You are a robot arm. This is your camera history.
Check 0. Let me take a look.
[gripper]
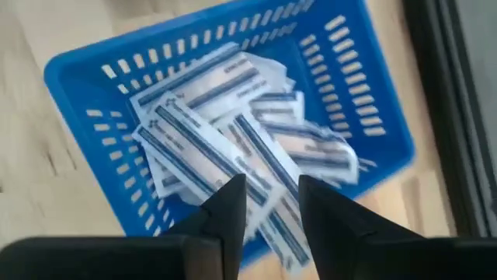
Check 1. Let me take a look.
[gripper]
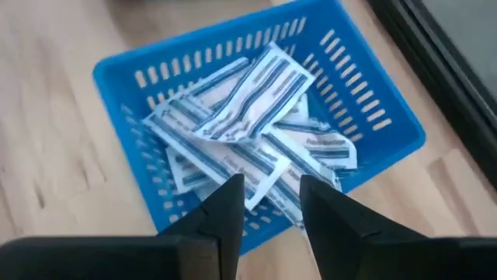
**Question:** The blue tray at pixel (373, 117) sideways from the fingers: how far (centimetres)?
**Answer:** About 7.4 cm right.

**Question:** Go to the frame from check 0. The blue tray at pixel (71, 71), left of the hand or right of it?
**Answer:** Left for the blue tray at pixel (71, 71).

